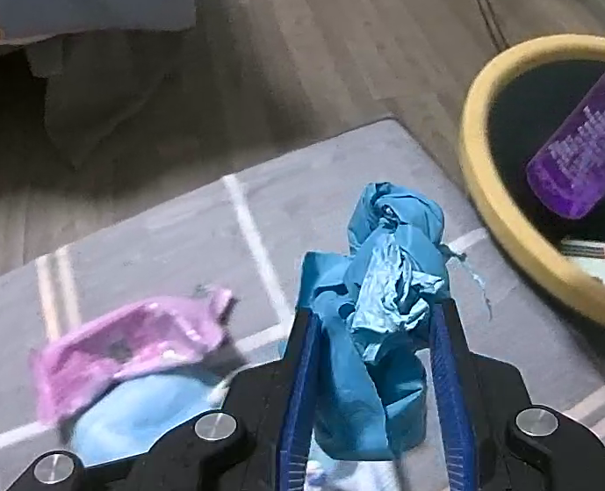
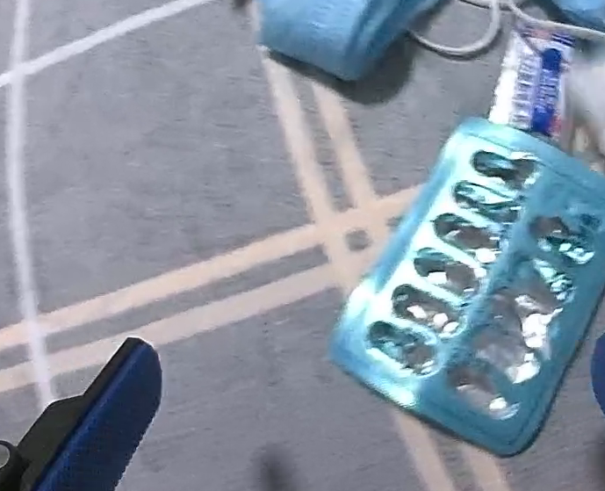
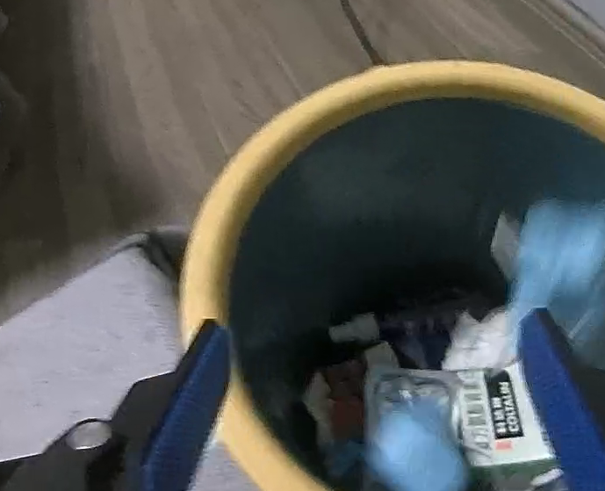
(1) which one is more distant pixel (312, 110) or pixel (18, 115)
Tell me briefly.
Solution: Pixel (18, 115), I'd say.
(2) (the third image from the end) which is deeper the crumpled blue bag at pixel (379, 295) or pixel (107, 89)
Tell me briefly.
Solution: My answer is pixel (107, 89).
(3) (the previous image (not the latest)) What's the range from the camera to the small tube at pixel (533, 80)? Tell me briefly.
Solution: Roughly 7.0 inches from the viewpoint.
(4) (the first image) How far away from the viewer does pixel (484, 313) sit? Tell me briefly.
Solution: 11.2 inches or so.
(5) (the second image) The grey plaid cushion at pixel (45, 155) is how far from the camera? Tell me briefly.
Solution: That's 8.1 inches.
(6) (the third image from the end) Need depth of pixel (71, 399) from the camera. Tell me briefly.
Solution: The camera is 9.9 inches from pixel (71, 399).
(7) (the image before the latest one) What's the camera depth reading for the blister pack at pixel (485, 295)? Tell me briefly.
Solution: Roughly 6.2 inches.
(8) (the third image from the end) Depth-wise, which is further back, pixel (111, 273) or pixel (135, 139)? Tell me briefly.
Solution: The more distant is pixel (135, 139).
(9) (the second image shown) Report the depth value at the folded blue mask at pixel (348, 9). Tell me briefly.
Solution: 6.9 inches.
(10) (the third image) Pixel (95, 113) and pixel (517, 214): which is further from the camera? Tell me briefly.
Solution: Pixel (95, 113), by depth.
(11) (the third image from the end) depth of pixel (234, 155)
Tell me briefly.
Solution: Looks like 26.5 inches.
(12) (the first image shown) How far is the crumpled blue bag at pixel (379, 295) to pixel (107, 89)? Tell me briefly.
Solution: Around 25.4 inches.
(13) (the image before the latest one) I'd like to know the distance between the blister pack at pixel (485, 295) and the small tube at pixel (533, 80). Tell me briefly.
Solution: I'd say 3.2 inches.
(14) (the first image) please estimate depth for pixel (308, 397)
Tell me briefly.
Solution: It's about 4.0 inches away.
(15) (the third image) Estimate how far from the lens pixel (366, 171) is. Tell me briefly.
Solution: 12.3 inches.
